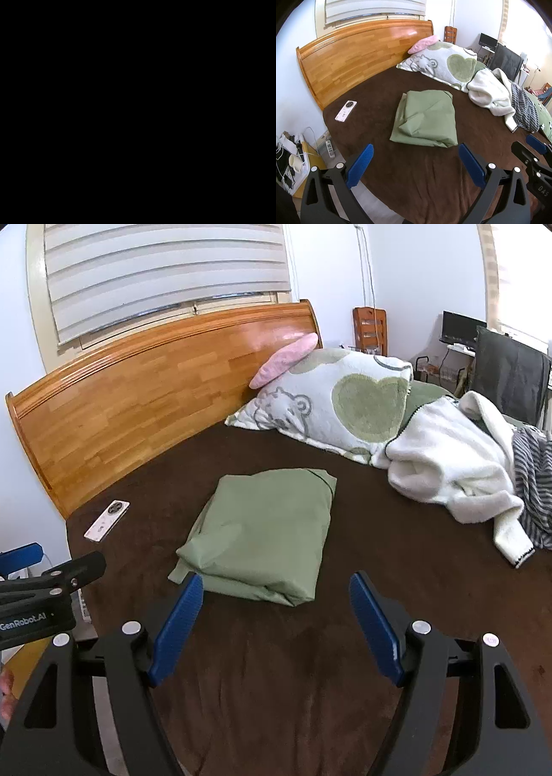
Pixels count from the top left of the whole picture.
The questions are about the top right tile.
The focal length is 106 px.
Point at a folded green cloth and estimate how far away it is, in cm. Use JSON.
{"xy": [426, 118], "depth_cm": 45.2}
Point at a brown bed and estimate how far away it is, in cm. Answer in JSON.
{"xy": [414, 172], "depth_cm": 35.5}
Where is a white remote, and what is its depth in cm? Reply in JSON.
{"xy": [346, 111], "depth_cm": 51.7}
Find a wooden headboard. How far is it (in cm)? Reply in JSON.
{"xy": [410, 33], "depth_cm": 85.5}
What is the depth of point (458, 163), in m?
0.383
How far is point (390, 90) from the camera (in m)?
0.672
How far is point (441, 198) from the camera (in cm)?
28.5
